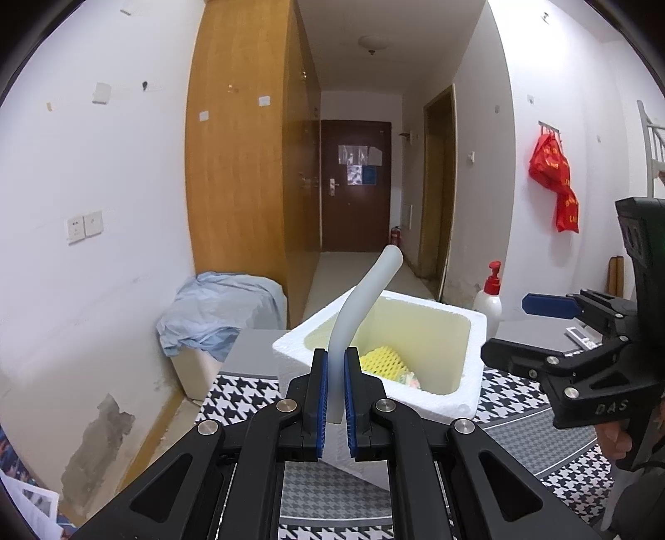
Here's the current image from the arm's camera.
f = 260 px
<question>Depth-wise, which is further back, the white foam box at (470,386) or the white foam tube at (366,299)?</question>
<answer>The white foam box.</answer>
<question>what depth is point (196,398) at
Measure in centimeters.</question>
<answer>~116.4 centimeters.</answer>
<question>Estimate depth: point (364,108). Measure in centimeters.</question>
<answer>~308.8 centimeters.</answer>
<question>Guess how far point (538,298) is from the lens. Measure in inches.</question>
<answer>~6.8 inches.</answer>
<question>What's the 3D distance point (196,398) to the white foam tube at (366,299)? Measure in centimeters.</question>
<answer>~142.5 centimeters.</answer>
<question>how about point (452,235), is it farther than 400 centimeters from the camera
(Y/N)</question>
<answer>N.</answer>
